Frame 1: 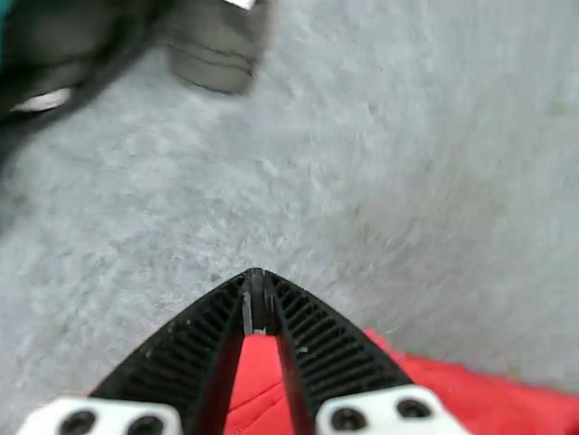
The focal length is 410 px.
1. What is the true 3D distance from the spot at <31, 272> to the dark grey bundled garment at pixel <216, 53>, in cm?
~14.3 cm
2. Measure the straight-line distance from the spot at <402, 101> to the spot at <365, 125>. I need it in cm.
~2.3 cm
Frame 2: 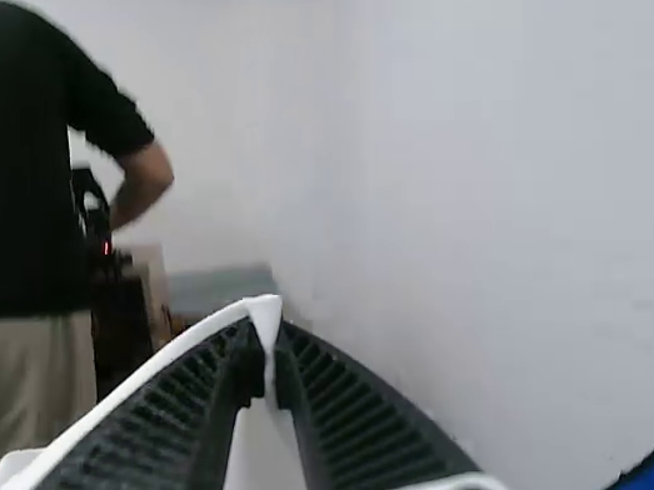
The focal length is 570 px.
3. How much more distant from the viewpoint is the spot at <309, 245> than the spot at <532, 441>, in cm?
~47.6 cm
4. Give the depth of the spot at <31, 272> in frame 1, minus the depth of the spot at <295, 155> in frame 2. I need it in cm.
-94.9 cm
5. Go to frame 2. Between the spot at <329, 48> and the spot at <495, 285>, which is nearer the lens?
the spot at <495, 285>
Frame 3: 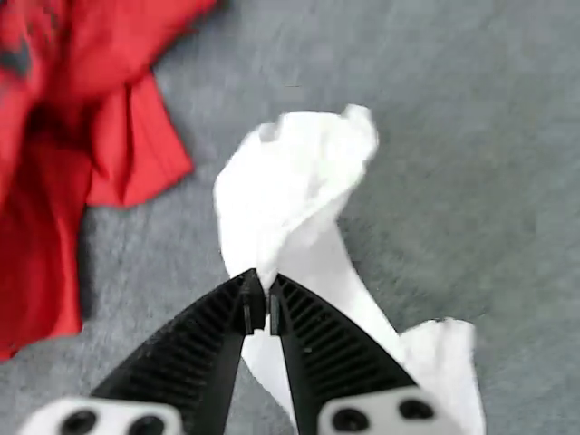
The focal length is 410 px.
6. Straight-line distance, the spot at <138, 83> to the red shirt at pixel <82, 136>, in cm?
~4.8 cm
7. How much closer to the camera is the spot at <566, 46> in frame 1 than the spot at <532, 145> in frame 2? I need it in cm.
39.0 cm
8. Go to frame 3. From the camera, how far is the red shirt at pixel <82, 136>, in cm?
~25.8 cm
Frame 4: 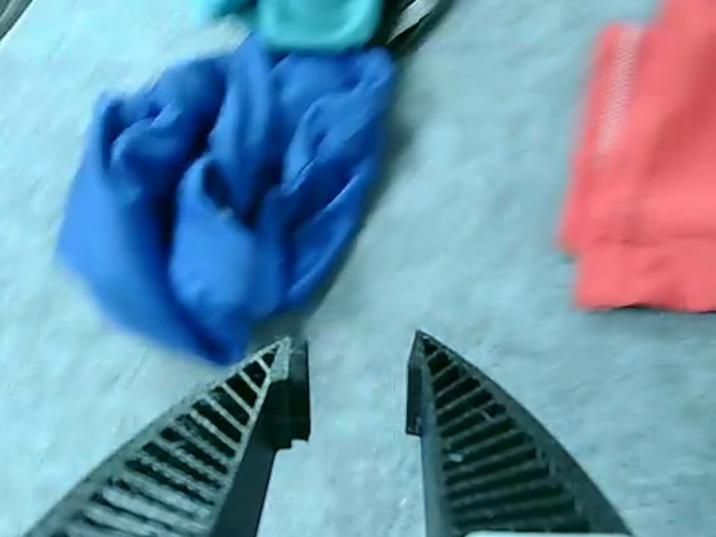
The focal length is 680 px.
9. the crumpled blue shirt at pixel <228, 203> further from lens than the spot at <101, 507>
yes
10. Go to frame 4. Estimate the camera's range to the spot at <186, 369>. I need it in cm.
~34.8 cm
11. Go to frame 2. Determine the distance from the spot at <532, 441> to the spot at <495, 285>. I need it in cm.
~18.6 cm
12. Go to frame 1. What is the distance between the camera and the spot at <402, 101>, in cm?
~21.8 cm
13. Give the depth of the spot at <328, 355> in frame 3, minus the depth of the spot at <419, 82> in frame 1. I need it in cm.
-12.4 cm
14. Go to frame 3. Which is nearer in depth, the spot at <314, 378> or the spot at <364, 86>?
the spot at <314, 378>
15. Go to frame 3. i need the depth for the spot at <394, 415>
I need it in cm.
~7.2 cm
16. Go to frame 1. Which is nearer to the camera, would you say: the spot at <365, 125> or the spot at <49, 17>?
the spot at <49, 17>
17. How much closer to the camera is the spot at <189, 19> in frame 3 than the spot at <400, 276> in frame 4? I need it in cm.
6.9 cm
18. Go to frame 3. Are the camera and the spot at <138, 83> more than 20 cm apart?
yes
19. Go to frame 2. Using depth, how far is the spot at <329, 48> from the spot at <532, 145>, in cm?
~50.0 cm
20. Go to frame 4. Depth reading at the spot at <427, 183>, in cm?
~32.2 cm
